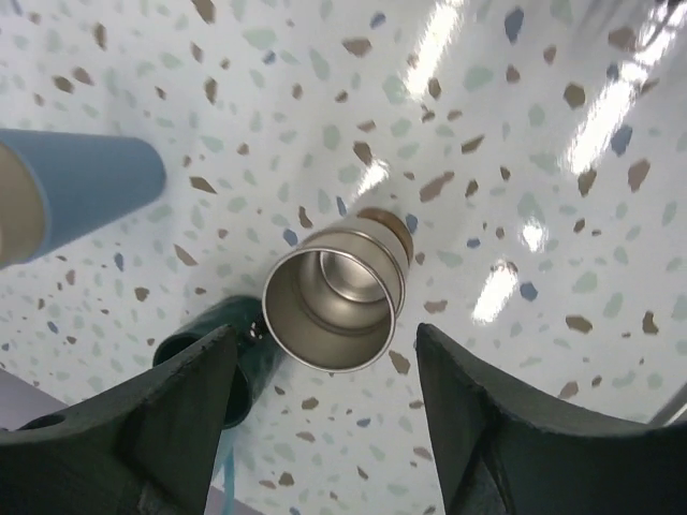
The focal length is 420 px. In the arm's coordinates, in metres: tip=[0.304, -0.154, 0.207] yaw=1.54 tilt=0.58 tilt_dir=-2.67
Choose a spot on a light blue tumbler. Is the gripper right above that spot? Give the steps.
Light blue tumbler: pixel (68, 185)
Spot straight below the gripper: (380, 255)
Offset right in the image ~ -0.205 m
Offset up in the image ~ 0.027 m
Image right, in the arm's axes = (cos(yaw), sin(yaw)) = (cos(1.54), sin(1.54)) = (0.031, 1.000)
Image up, in the arm's axes = (-sin(yaw), cos(yaw)) = (-1.000, 0.031)
Move = offset right * image right + offset up * image up = -0.205 * (0.031, 1.000) + 0.027 * (-1.000, 0.031) = (-0.033, -0.204) m
Goal = tip + move = (0.304, -0.154) + (-0.033, -0.204) = (0.271, -0.358) m
Distance to move = sqrt((-0.033)**2 + (-0.204)**2) = 0.207 m
Lined up (within 0.02 m)? 0.207 >= 0.02, so no
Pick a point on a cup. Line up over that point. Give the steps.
Cup: pixel (335, 294)
Spot straight below the gripper: (380, 255)
Offset right in the image ~ -0.049 m
Offset up in the image ~ -0.062 m
Image right, in the arm's axes = (cos(yaw), sin(yaw)) = (cos(1.54), sin(1.54)) = (0.031, 1.000)
Image up, in the arm's axes = (-sin(yaw), cos(yaw)) = (-1.000, 0.031)
Move = offset right * image right + offset up * image up = -0.049 * (0.031, 1.000) + (-0.062) * (-1.000, 0.031) = (0.060, -0.051) m
Goal = tip + move = (0.304, -0.154) + (0.060, -0.051) = (0.364, -0.205) m
Distance to move = sqrt(0.060**2 + (-0.051)**2) = 0.079 m
Lined up before moving (within 0.02 m)? 0.079 >= 0.02, so no
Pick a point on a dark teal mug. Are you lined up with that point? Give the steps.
Dark teal mug: pixel (261, 356)
Spot straight below the gripper: (380, 255)
Offset right in the image ~ -0.102 m
Offset up in the image ~ -0.110 m
Image right, in the arm's axes = (cos(yaw), sin(yaw)) = (cos(1.54), sin(1.54)) = (0.031, 1.000)
Image up, in the arm's axes = (-sin(yaw), cos(yaw)) = (-1.000, 0.031)
Move = offset right * image right + offset up * image up = -0.102 * (0.031, 1.000) + (-0.110) * (-1.000, 0.031) = (0.107, -0.105) m
Goal = tip + move = (0.304, -0.154) + (0.107, -0.105) = (0.411, -0.259) m
Distance to move = sqrt(0.107**2 + (-0.105)**2) = 0.150 m
Lined up (within 0.02 m)? 0.150 >= 0.02, so no
